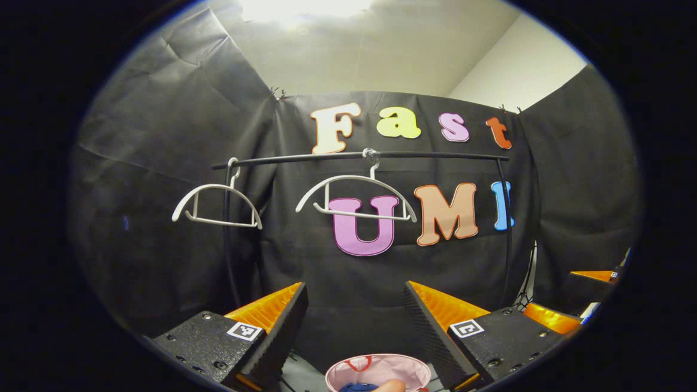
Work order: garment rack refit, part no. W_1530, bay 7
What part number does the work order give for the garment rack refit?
The work order gives part number W_1530.
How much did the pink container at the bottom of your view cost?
Can't tell from the photo.
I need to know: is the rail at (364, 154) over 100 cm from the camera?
nope
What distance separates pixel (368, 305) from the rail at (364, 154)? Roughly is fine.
approx. 72 cm
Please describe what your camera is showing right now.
I see a booth lined with black sheeting, with colourful letters fixed to the back and a dark rail running across in front of them. Two pale hangers with nothing on them hang from the rail. My gripper's orange and black jaws reach in from below, with a pink container at the bottom edge between them.
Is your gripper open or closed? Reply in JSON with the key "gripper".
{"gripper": "open"}
